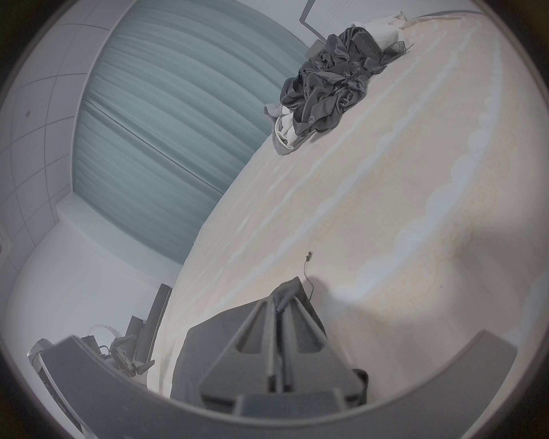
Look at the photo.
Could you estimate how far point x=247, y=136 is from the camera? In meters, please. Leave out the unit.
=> 1.305
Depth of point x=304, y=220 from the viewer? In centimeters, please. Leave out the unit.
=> 15.3
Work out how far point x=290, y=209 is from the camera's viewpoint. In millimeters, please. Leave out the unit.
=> 189
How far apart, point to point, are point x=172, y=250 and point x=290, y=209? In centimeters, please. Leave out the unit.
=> 257.9
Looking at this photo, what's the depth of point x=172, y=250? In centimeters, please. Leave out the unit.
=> 209.0
